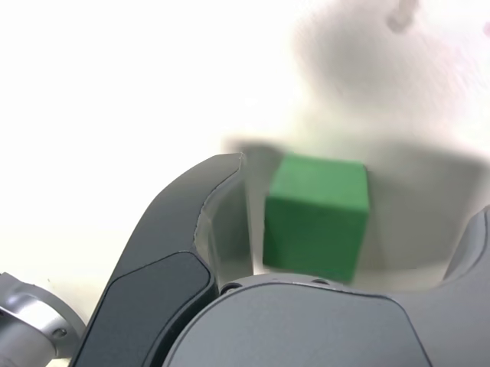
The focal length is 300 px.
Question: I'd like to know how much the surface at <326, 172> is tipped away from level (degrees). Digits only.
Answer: 87

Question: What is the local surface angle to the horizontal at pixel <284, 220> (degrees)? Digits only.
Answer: 9

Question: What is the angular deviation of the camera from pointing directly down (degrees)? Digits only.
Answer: 34

